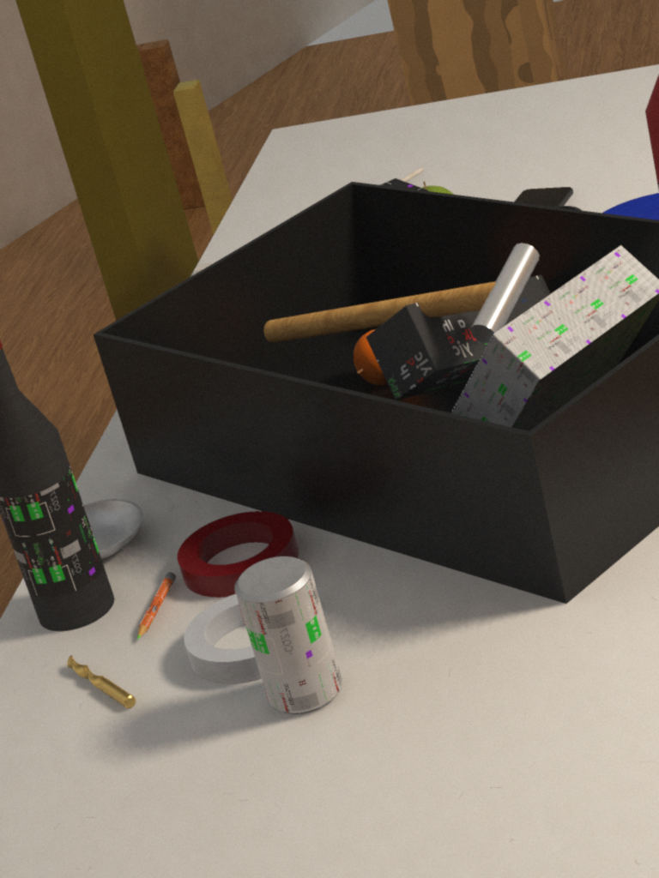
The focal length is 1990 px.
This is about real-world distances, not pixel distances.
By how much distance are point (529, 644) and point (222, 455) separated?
1.489ft

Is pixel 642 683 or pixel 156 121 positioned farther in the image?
pixel 156 121

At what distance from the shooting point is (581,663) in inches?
65.37

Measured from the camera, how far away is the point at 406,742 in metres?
1.62

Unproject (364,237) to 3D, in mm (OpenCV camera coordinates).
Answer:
(41, -235, 2331)

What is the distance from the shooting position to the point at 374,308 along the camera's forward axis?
2033 mm

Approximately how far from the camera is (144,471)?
2149 mm

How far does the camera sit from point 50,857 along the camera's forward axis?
1597 millimetres

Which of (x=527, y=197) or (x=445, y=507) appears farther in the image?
(x=527, y=197)

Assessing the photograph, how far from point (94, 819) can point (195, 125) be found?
9.377 feet

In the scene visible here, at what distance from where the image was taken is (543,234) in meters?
2.12

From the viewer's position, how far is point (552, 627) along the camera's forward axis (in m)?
1.72

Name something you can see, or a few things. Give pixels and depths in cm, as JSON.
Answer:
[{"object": "can", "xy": [288, 634], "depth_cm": 165.0}]

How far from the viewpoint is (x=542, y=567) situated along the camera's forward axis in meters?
1.74

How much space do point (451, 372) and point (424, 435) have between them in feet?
0.81

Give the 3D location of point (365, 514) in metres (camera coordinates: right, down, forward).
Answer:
(0.035, 0.072, 1.894)

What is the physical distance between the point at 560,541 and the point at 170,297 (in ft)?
2.00
